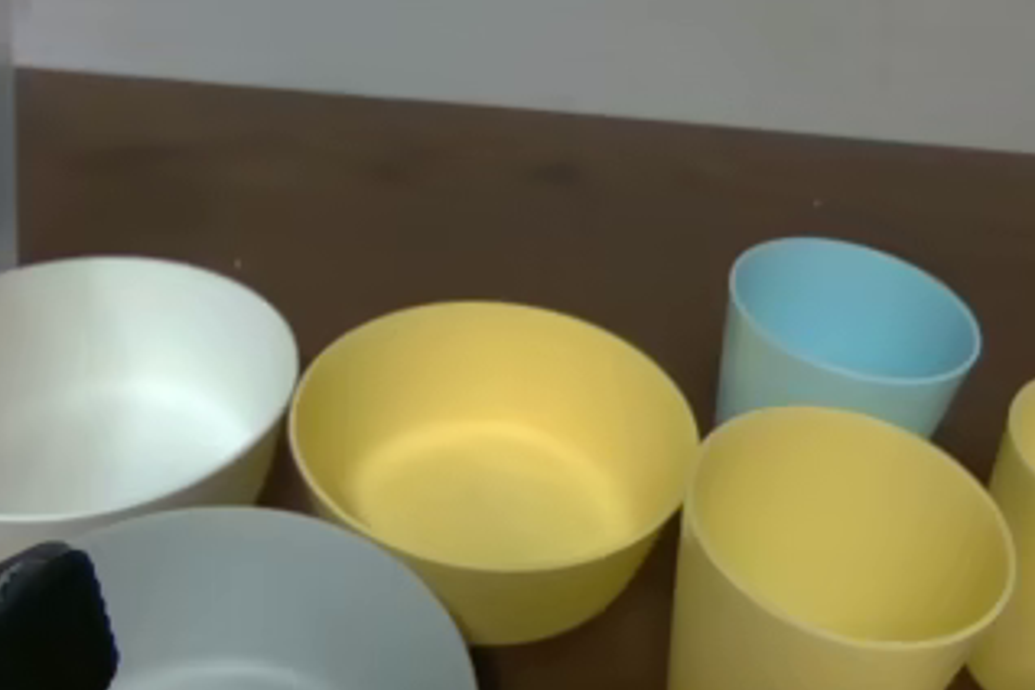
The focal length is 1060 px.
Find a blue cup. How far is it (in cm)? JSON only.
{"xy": [854, 333], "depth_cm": 35.3}
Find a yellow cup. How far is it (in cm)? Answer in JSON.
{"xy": [847, 567], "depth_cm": 28.3}
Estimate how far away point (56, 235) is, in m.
0.438
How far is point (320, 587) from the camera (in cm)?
26.2
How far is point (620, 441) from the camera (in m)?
0.350
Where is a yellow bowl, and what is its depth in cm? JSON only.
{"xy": [493, 431], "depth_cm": 36.6}
